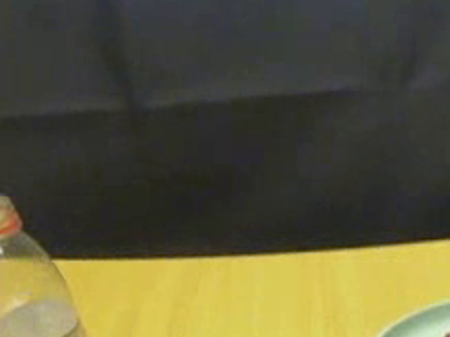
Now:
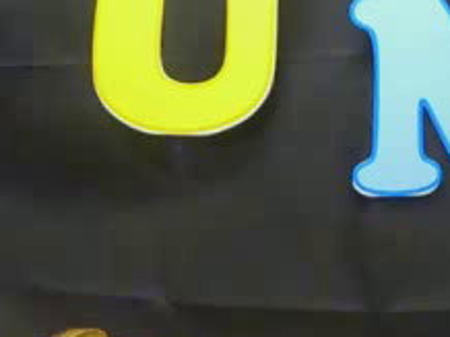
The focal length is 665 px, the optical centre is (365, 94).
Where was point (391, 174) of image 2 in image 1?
out of view
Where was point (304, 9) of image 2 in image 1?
out of view
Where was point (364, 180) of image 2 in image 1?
out of view
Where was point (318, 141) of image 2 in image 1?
out of view
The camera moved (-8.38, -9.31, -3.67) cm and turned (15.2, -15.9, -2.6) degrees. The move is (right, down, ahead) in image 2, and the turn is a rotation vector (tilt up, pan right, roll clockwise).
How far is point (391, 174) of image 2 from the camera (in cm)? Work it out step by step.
Match in image 1: out of view, so can't triangulate
Depth ≈ 81.3 cm
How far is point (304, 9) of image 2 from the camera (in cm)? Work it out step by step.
Match in image 1: out of view, so can't triangulate
Depth ≈ 86.9 cm
